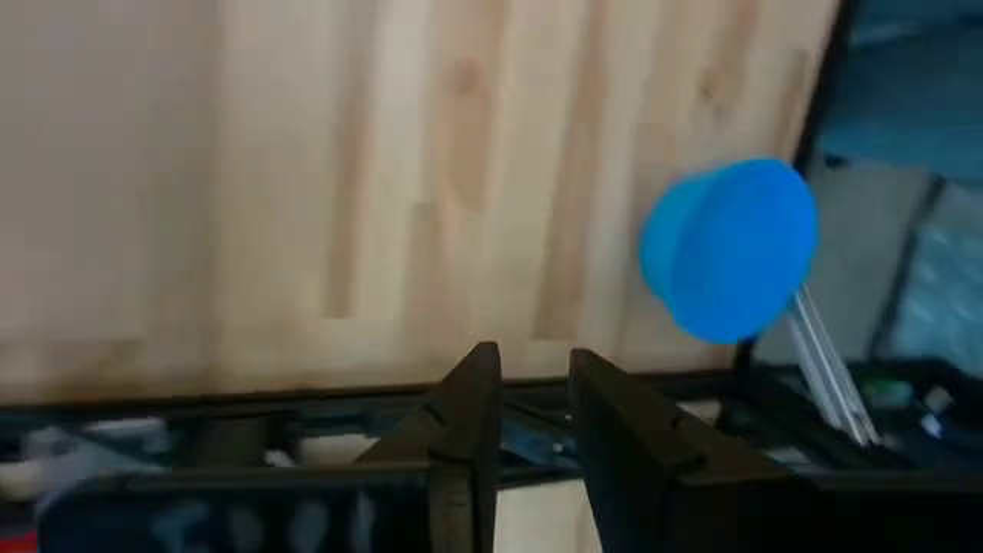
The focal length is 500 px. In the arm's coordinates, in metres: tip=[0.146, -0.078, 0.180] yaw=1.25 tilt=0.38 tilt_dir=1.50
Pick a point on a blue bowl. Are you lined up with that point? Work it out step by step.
Blue bowl: pixel (731, 225)
Spot straight below the gripper: (395, 236)
Gap right in the image ≈ 0.228 m
Gap up in the image ≈ -0.005 m (measured in the arm's xy plane; from this camera angle, the point appears above the landing spot)
Image right, in the arm's axes = (cos(yaw), sin(yaw)) = (cos(1.25), sin(1.25)) = (0.315, 0.949)
Image up, in the arm's axes = (-sin(yaw), cos(yaw)) = (-0.949, 0.315)
Move = gap right × image right + gap up × image up = 0.228 × (0.315, 0.949) + (-0.005) × (-0.949, 0.315) = (0.077, 0.215) m
Target = tip + move = (0.146, -0.078) + (0.077, 0.215) = (0.223, 0.137) m
Length of the move = √(0.077² + 0.215²) = 0.228 m
Lined up (within 0.02 m)? 0.228 ≥ 0.02, so no
